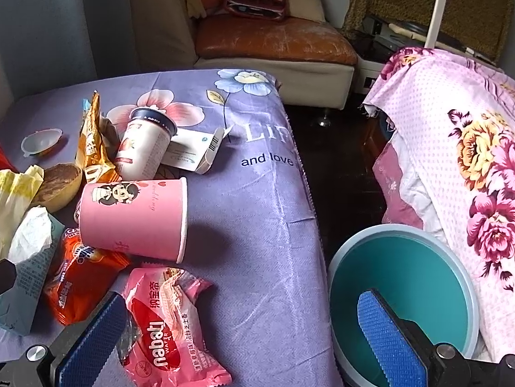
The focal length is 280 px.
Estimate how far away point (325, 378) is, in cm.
19.2
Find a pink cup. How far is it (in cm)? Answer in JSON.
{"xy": [130, 217], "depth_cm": 19.8}
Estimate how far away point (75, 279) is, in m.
0.18
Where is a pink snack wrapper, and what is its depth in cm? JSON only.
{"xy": [168, 362], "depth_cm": 17.9}
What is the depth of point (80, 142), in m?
0.29
